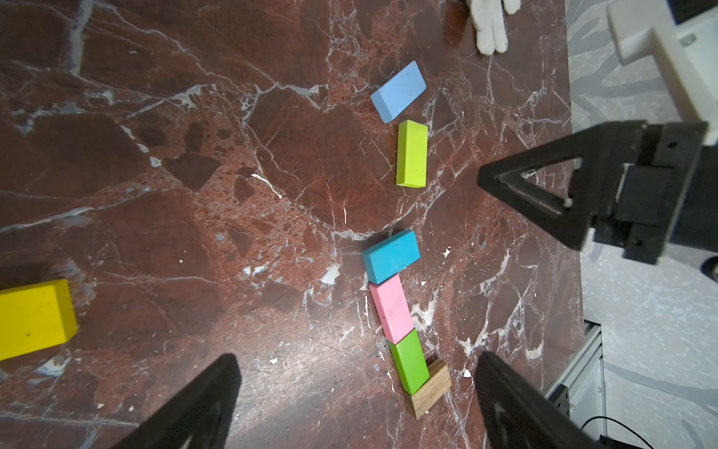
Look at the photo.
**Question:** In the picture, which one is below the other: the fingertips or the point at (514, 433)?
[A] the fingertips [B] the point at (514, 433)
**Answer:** B

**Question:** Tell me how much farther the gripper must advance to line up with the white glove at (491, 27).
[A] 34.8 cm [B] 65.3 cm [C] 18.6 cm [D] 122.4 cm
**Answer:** A

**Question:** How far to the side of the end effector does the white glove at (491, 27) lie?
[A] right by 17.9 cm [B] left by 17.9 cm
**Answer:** A

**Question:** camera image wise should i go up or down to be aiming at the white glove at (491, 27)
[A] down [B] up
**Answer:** B

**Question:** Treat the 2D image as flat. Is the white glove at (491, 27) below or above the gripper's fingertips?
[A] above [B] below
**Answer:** A

